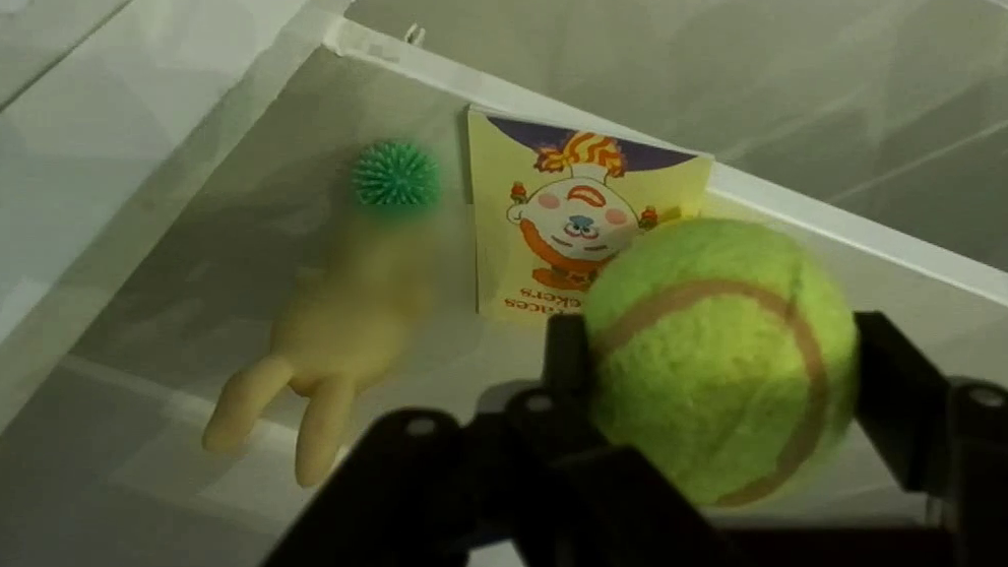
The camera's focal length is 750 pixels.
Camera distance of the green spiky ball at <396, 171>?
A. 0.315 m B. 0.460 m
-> A
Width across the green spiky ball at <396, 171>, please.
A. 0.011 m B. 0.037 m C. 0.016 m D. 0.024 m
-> B
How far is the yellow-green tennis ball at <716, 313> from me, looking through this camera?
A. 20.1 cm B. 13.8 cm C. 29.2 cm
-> B
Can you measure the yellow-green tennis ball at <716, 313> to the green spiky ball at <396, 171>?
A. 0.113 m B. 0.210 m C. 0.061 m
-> B
